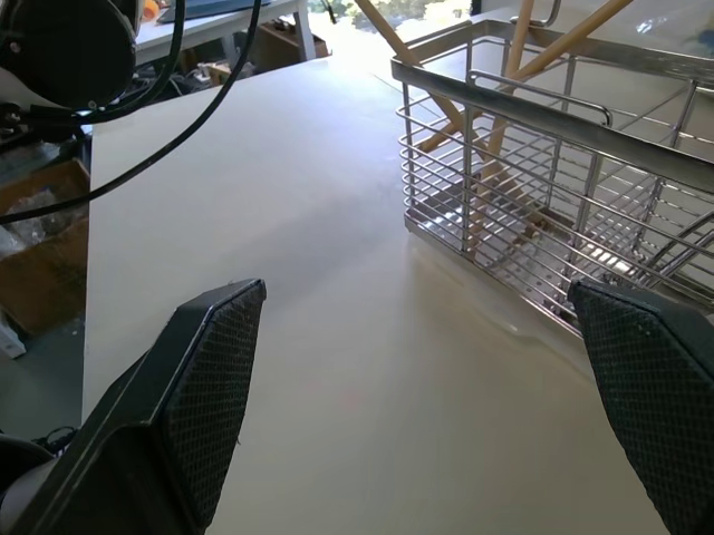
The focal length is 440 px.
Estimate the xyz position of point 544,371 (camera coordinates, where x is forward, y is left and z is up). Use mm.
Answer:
(249, -111, -59)

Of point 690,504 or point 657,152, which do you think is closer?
point 690,504

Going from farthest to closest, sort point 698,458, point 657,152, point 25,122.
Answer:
1. point 25,122
2. point 657,152
3. point 698,458

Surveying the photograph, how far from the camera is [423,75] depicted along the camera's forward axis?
0.238 metres

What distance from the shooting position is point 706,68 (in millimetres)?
197

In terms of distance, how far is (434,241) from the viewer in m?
0.342

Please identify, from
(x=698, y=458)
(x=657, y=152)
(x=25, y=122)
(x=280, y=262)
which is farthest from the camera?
(x=280, y=262)

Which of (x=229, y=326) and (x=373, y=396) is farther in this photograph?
(x=373, y=396)

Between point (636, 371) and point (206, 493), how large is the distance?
2.96 inches

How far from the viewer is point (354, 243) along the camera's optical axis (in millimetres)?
362

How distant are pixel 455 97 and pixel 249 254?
219mm

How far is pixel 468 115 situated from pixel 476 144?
43 mm

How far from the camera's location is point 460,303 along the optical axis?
0.977 ft

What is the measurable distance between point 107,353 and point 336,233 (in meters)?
0.196

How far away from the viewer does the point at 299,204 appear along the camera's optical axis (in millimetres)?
416

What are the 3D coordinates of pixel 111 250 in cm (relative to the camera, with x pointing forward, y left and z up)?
(40.6, 22.3, 1.6)

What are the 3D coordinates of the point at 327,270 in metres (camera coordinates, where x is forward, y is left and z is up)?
(0.343, 0.018, -0.002)

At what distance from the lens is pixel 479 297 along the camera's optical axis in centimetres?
29.9

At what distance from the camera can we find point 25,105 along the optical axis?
216mm

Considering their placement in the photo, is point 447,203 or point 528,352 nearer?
point 528,352

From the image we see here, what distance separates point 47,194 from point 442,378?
1.529 metres

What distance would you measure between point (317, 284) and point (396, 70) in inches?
6.24

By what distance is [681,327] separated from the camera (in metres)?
0.070
